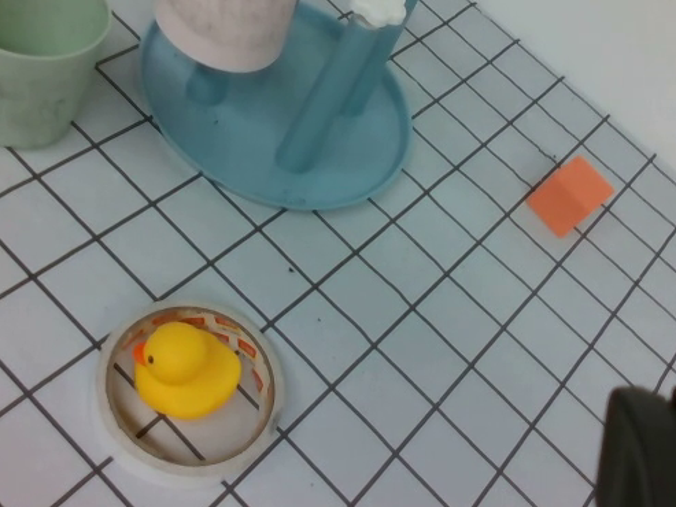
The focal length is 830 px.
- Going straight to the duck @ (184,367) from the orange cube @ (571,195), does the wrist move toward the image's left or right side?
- Left.
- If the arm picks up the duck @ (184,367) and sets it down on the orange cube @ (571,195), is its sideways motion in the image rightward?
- Yes.
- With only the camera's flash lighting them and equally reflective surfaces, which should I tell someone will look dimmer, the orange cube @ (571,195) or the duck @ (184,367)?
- The orange cube.
